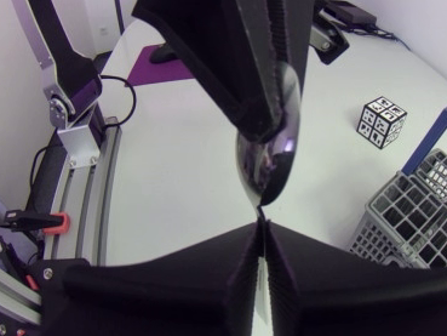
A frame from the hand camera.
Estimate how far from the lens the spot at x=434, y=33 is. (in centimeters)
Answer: Its depth is about 59.5 cm.
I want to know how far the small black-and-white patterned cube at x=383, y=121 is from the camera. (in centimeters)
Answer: It's about 39.0 cm away.
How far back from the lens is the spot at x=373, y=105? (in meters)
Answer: It's about 0.411 m away.
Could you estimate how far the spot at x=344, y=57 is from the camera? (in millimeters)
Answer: Roughly 668 mm from the viewpoint.
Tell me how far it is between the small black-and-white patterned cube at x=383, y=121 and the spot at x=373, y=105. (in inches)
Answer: Straight line: 1.6 in.
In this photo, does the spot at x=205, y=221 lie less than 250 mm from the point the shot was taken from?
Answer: No.
